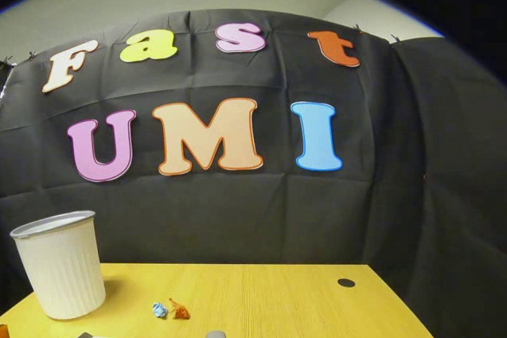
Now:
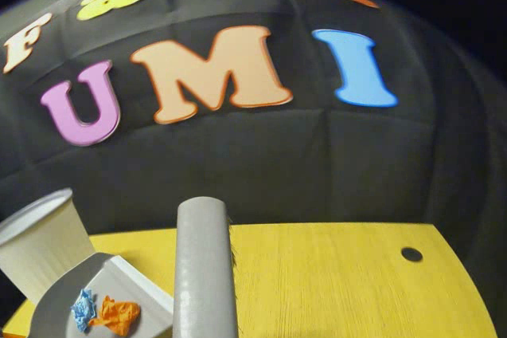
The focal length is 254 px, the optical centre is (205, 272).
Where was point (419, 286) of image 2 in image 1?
[356, 303]
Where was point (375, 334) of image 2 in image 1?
[326, 325]
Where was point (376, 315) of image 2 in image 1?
[326, 316]
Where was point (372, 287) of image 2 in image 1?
[323, 303]
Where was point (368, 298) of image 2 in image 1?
[320, 308]
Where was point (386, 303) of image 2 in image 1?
[332, 311]
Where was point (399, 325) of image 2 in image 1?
[341, 322]
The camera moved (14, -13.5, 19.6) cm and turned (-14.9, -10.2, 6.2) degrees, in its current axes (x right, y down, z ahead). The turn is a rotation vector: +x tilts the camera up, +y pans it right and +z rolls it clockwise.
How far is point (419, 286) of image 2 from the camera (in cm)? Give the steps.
Match in image 1: (356, 303)
Lens distortion: too large to triangulate
Depth ≈ 34.4 cm
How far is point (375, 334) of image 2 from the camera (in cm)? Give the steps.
Match in image 1: (326, 325)
Lens distortion: too large to triangulate
Depth ≈ 30.7 cm
